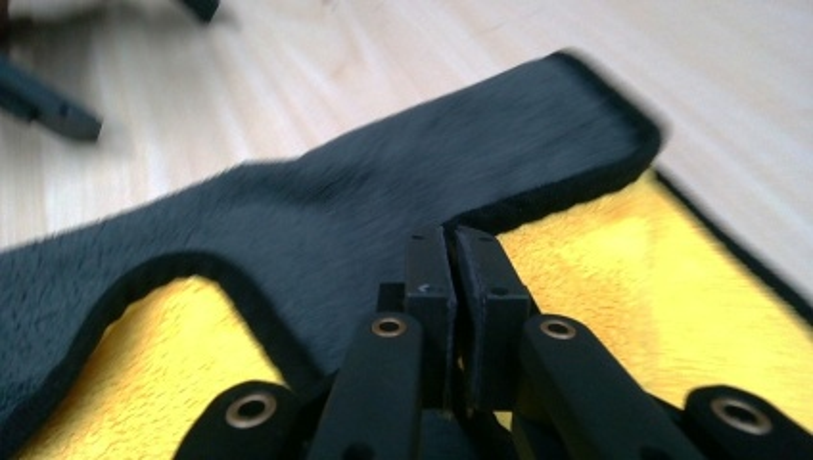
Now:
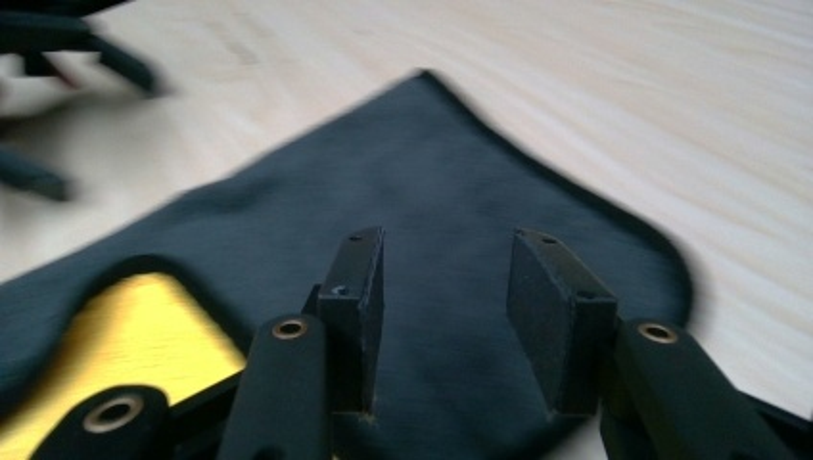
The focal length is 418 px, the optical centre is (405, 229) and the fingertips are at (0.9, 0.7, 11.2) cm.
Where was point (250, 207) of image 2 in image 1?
[324, 197]
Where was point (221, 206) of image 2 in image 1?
[288, 190]
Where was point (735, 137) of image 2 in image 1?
out of view
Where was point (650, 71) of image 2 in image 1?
out of view
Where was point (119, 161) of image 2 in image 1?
[157, 101]
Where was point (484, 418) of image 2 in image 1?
out of view
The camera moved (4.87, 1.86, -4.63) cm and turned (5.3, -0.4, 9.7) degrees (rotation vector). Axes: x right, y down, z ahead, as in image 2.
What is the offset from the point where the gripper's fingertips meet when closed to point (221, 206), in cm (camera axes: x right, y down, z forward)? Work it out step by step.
Match in image 1: (288, 190)
Lens distortion: small
Without the rotation = (288, 190) rotated by (-5.3, 0.4, -9.7) degrees = (290, 249)
Shift in x = 290 - 221 = 69 px
Pixels from centre = 290 - 405 = -115 px
Depth = (focal length · move right - pixels from centre · move ahead) / shift = (418 · 4.87 - (-115) · (-4.63)) / 69 = (2035.66 - 532.45) / 69 = 1503.21 / 69 = 21.8 cm
Right of the camera = (x - centre x) · depth / focal length = (221 - 405) · 21.8 / 418 = -9.6 cm
Down from the camera = (y - centre y) · depth / focal length = (206 - 229) · 21.8 / 418 = -1.2 cm
Offset = (right, down, depth) - fingertips = (-9.6, -1.2, 21.8) - (0.9, 0.7, 11.2) = (-10.5, -1.9, 10.6) cm
Between the fingers? no
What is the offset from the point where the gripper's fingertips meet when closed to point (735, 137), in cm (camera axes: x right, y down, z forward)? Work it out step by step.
Match in image 1: out of view, so can't triangulate
Depth ≈ 20.4 cm
Right of the camera ≈ 16.3 cm
Down from the camera ≈ -4.6 cm
Offset = (right, down, depth) - fingertips = (16.3, -4.6, 20.4) - (0.9, 0.7, 11.2) = (15.4, -5.3, 9.2) cm
Between the fingers? no
